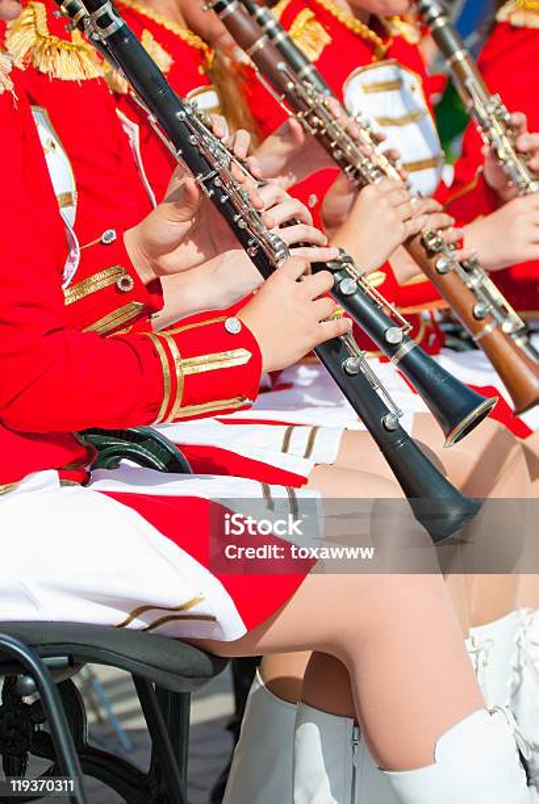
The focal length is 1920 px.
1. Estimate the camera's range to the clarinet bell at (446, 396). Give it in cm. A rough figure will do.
~189 cm
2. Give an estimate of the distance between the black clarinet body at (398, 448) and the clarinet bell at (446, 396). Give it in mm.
~78 mm
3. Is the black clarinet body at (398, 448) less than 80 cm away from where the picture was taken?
no
